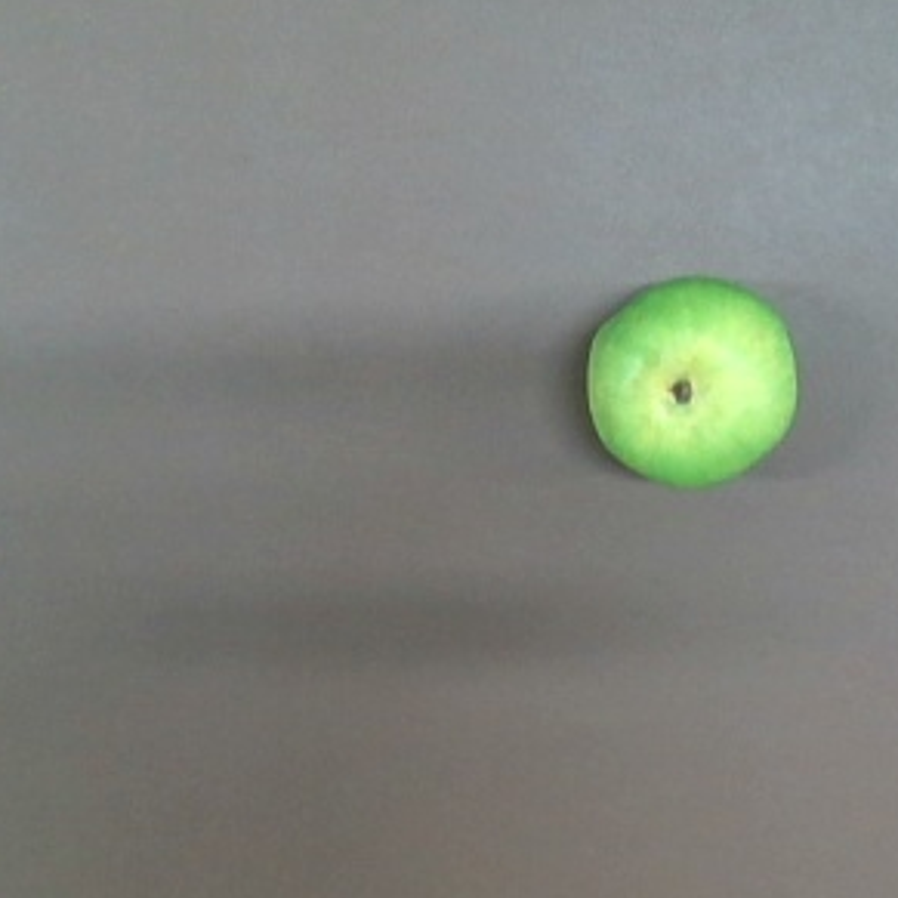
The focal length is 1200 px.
- Would a 6 cm slot accommodate the apple widthwise?
- no
- please estimate depth for the apple
Give it in cm. A rough figure will do.
- 42 cm
